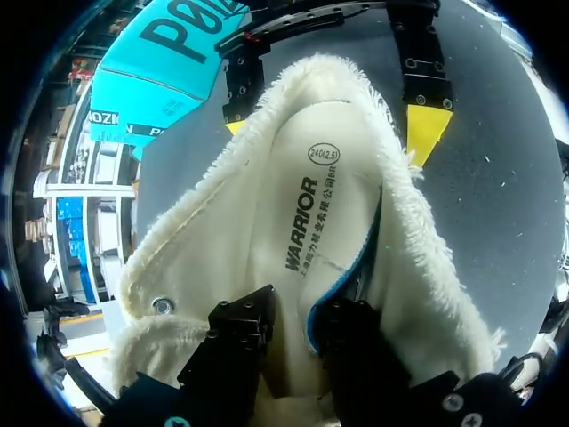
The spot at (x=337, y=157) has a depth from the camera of 3.4 inches.
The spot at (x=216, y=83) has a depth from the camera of 7.0 inches.
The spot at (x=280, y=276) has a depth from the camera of 3.9 inches.
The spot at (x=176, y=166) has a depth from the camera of 8.5 inches.
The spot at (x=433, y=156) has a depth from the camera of 3.1 inches.
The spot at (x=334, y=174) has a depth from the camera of 3.5 inches.
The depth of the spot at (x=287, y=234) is 3.9 inches.
